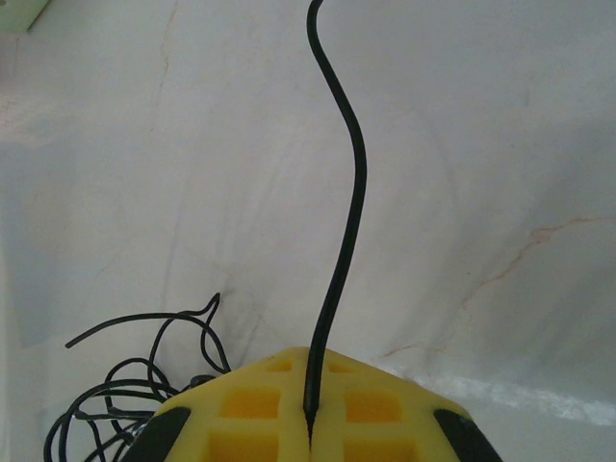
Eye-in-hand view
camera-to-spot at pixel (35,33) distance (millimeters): 232
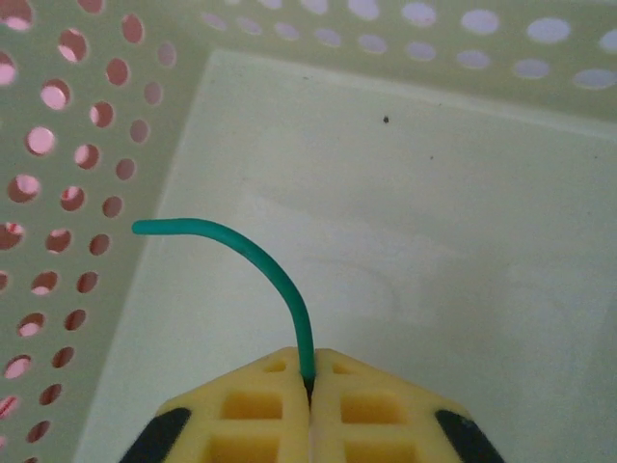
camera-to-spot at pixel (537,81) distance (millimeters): 114
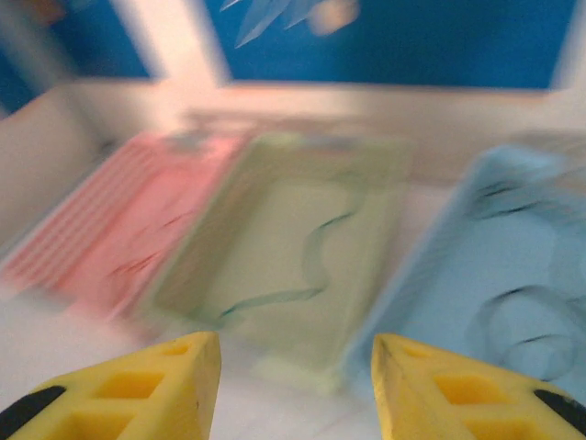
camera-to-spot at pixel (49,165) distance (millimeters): 728
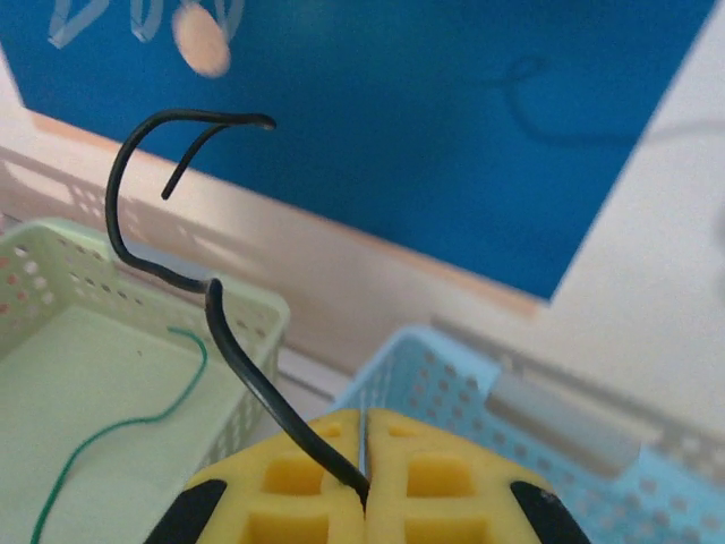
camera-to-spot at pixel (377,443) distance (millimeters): 74
